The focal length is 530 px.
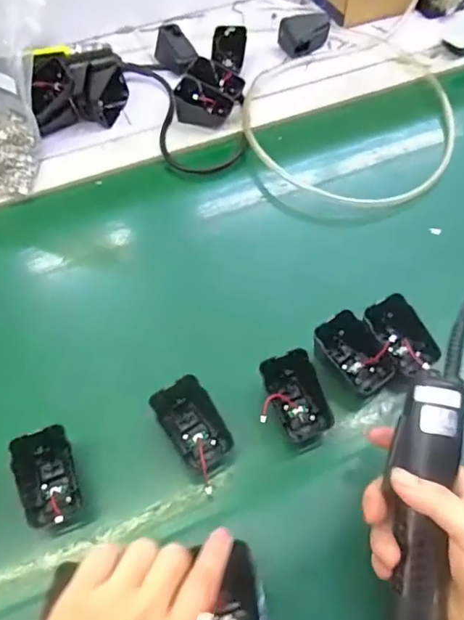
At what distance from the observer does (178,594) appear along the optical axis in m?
0.306

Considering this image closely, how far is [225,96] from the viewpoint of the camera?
2.117 feet

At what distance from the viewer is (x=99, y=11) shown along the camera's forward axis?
0.994m

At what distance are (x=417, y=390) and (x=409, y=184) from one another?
0.329 m

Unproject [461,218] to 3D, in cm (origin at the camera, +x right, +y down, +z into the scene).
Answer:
(24.4, -9.7, 56.3)

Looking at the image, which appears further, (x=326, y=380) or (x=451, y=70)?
(x=451, y=70)

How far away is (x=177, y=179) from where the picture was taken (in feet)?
2.058

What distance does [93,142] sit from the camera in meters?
0.631

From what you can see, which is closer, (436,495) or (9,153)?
(436,495)

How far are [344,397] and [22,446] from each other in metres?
0.263

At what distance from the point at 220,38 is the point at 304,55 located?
11.4 centimetres

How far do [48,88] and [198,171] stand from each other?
0.193 metres

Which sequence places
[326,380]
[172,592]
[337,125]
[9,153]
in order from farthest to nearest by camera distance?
1. [337,125]
2. [9,153]
3. [326,380]
4. [172,592]

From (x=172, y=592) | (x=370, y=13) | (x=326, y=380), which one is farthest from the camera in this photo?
(x=370, y=13)

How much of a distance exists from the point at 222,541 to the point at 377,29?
28.01 inches

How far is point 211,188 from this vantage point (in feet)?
2.072

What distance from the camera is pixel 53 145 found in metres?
0.621

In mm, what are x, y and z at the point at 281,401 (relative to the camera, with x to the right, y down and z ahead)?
(41, 75, 434)

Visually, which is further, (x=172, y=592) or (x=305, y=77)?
(x=305, y=77)

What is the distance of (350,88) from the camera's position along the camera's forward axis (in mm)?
689

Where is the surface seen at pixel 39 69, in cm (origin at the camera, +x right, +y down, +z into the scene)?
(-21.4, -26.7, 59.7)

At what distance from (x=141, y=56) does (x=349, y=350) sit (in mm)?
517

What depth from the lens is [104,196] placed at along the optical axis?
0.623 meters
